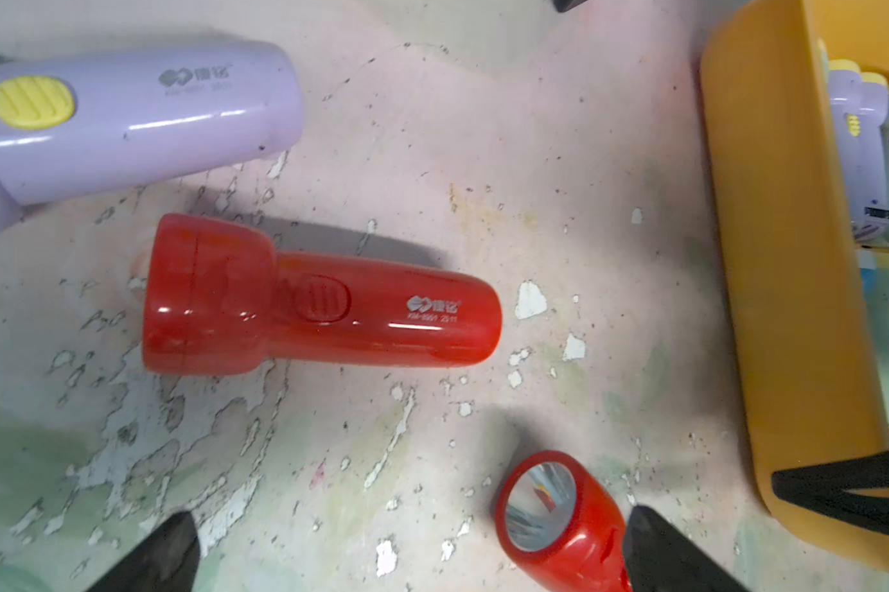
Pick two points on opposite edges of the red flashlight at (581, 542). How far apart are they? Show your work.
Actual size ≈ 4.0 cm
Edges: (540, 584), (617, 507)
Size in the image = √((617 − 540)² + (584 − 507)²) = 109 px
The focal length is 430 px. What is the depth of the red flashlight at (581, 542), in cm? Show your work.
Depth = focal length × actual size / size in the image = 430 × 4.0 / 109 = 15.8 cm
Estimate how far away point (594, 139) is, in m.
0.257
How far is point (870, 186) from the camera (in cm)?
30.8
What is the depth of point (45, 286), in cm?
13.8
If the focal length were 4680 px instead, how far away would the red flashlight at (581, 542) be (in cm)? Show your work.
Depth = focal length × actual size / size in the image = 4680 × 4.0 / 109 = 171.7 cm
